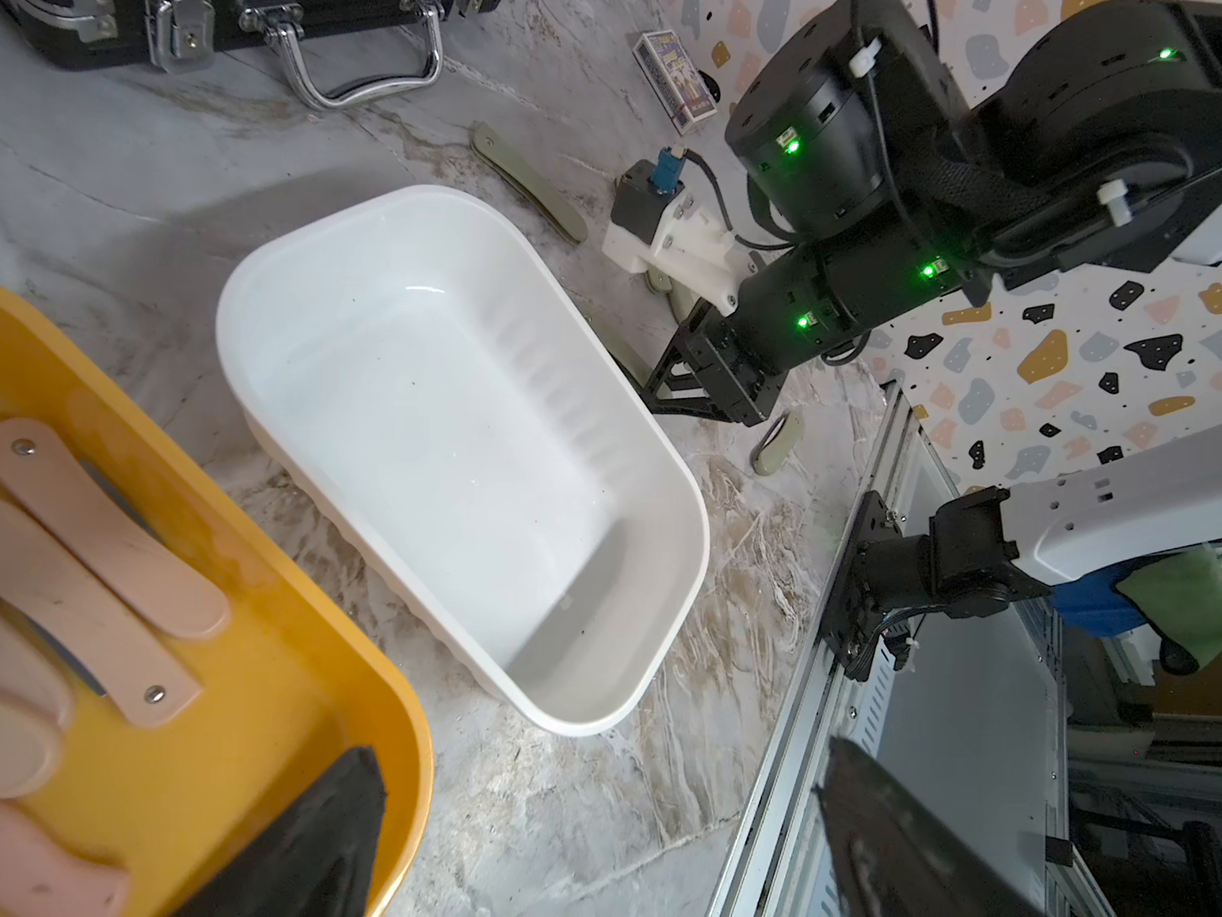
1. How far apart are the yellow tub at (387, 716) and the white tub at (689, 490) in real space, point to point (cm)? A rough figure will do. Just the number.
19
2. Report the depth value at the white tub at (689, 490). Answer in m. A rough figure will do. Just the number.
0.31
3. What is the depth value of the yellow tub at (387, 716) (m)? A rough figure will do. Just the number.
0.20
